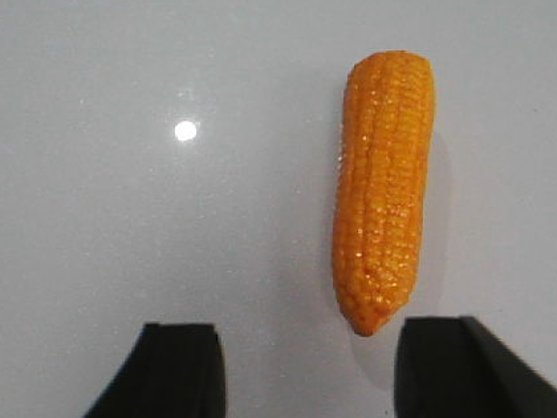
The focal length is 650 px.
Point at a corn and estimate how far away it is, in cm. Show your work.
Position in the image: (387, 104)
Edges: (370, 334), (393, 52)
Size in the image = sqrt((393 - 370)**2 + (334 - 52)**2) = 283 px
Actual size ~ 13.2 cm
Depth = focal length * actual size / size in the image = 650 * 13.2 / 283 = 30.3 cm
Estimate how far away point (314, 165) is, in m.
0.34
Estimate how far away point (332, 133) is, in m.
0.34
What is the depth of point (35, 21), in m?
0.38
